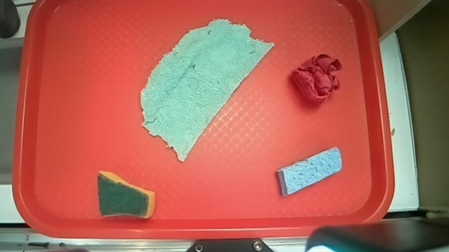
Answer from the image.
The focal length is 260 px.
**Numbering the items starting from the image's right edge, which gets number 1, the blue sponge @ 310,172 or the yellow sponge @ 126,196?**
The blue sponge.

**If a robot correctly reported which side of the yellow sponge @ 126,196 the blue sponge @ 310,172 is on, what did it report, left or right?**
Right.

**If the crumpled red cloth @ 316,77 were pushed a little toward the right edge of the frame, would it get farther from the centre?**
Yes.

